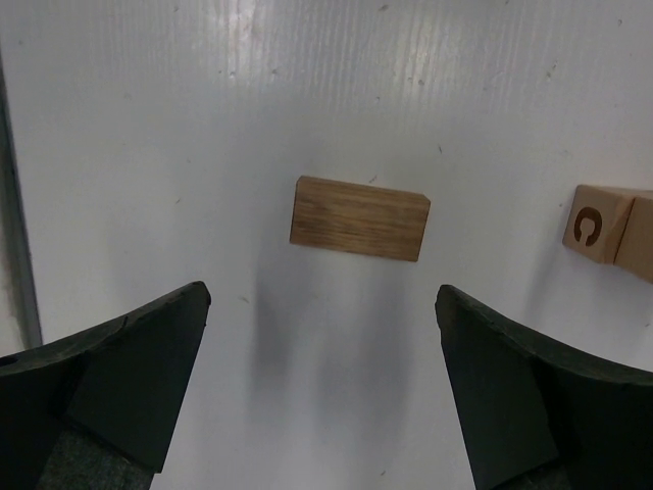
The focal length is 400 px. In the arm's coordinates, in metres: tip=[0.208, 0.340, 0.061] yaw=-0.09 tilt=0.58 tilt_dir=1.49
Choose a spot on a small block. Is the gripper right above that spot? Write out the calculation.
Small block: pixel (354, 218)
Spot straight below the gripper: (325, 251)
Offset right in the image ≈ 0.013 m
Offset up in the image ≈ 0.019 m
Image right, in the arm's axes = (cos(yaw), sin(yaw)) = (cos(-0.09), sin(-0.09)) = (0.996, -0.090)
Image up, in the arm's axes = (-sin(yaw), cos(yaw)) = (0.090, 0.996)
Move = offset right · image right + offset up · image up = 0.013 · (0.996, -0.090) + 0.019 · (0.090, 0.996) = (0.015, 0.018) m
New position = tip + move = (0.208, 0.340) + (0.015, 0.018) = (0.223, 0.358) m
Distance to move = √(0.015² + 0.018²) = 0.023 m
Lined up (within 0.02 m)? 0.023 ≥ 0.02, so no
